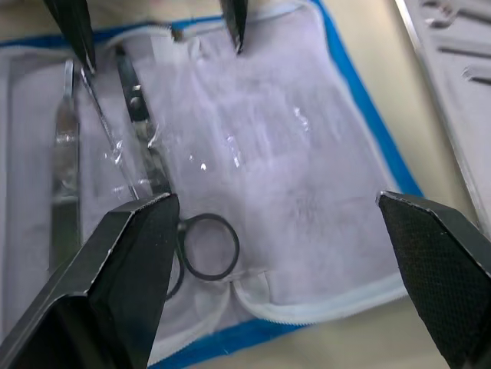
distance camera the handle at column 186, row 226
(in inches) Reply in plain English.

It's roughly 4.8 in from the lens.

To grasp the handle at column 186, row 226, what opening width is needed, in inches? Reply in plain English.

I'd estimate 0.9 in.

